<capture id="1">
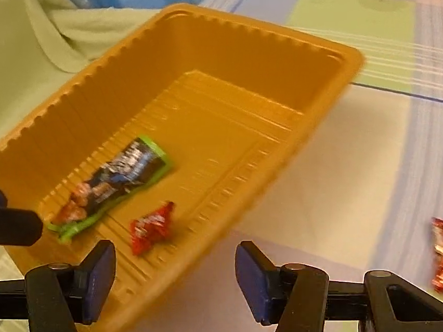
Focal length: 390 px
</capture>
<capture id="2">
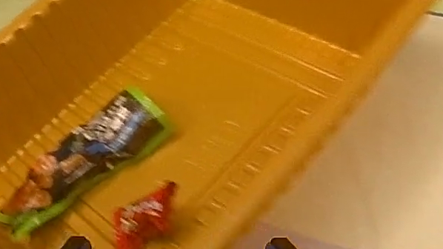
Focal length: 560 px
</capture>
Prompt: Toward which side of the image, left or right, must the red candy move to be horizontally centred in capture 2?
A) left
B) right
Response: B

